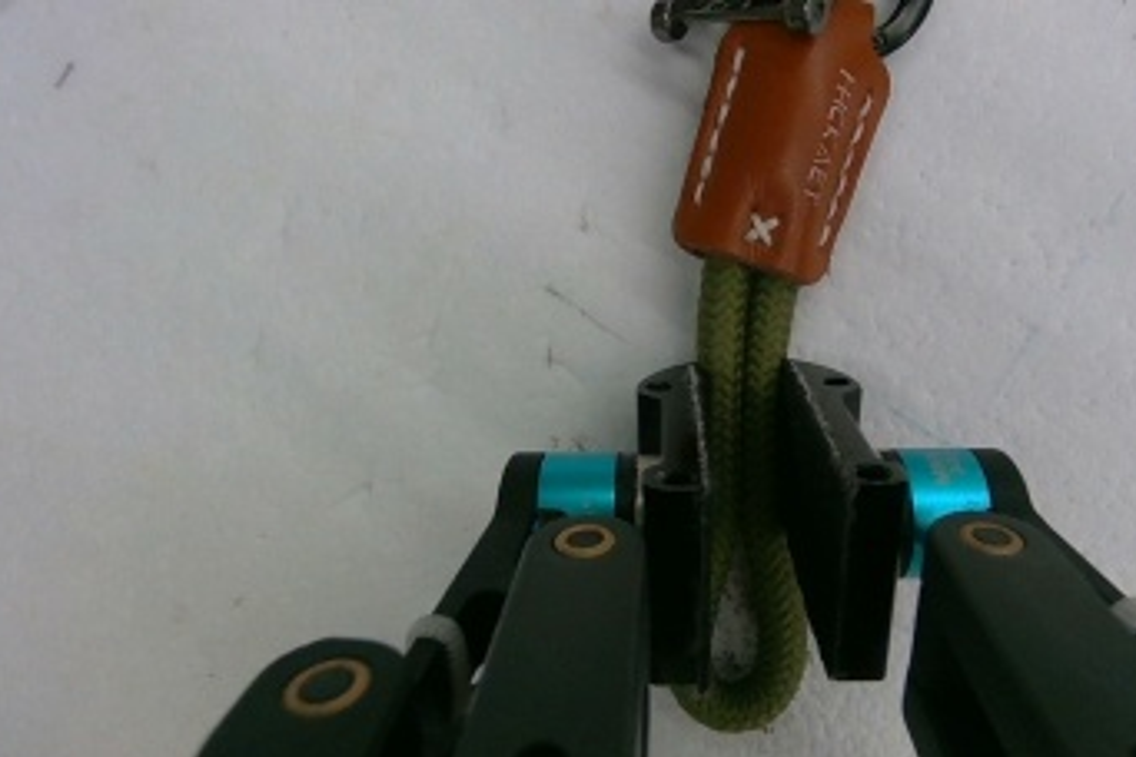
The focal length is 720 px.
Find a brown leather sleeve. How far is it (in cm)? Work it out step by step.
Location: (798, 97)
Opposite edges: (706, 106), (865, 152)
Size in pixels = √((865 − 706)² + (152 − 106)²) = 166 px
True size ≈ 2.3 cm
Distance from the camera = focal length × true size / size in pixels = 720 × 2.3 / 166 = 10.0 cm
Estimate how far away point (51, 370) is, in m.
0.115
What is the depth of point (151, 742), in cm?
11.7
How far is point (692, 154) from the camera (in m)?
0.100
